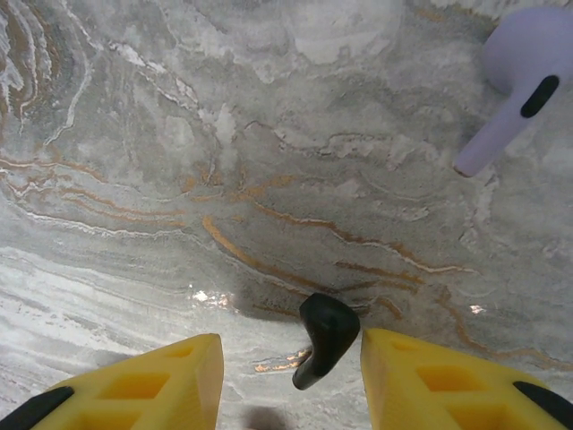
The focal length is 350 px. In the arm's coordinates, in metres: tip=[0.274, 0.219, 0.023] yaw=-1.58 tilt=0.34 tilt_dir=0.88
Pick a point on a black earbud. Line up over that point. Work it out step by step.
Black earbud: pixel (327, 336)
Going straight down, the gripper lands at: (300, 328)
Error right in the image ~ 0.009 m
Error up in the image ~ 0.004 m
Image right, in the arm's axes = (cos(yaw), sin(yaw)) = (cos(-1.58), sin(-1.58)) = (-0.009, -1.000)
Image up, in the arm's axes = (-sin(yaw), cos(yaw)) = (1.000, -0.009)
Move = error right * image right + error up * image up = 0.009 * (-0.009, -1.000) + 0.004 * (1.000, -0.009) = (0.004, -0.009) m
Target = tip + move = (0.274, 0.219) + (0.004, -0.009) = (0.278, 0.210) m
Length of the move = sqrt(0.004**2 + (-0.009)**2) = 0.010 m
Lined up before moving (within 0.02 m)? 0.010 < 0.02, so yes
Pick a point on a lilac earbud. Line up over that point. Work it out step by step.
Lilac earbud: pixel (524, 76)
Going straight down, the gripper lands at: (300, 328)
Error right in the image ~ 0.046 m
Error up in the image ~ 0.065 m
Image right, in the arm's axes = (cos(yaw), sin(yaw)) = (cos(-1.58), sin(-1.58)) = (-0.009, -1.000)
Image up, in the arm's axes = (-sin(yaw), cos(yaw)) = (1.000, -0.009)
Move = error right * image right + error up * image up = 0.046 * (-0.009, -1.000) + 0.065 * (1.000, -0.009) = (0.065, -0.047) m
Target = tip + move = (0.274, 0.219) + (0.065, -0.047) = (0.339, 0.172) m
Length of the move = sqrt(0.065**2 + (-0.047)**2) = 0.080 m
Lined up before moving (within 0.02 m)? 0.080 >= 0.02, so no
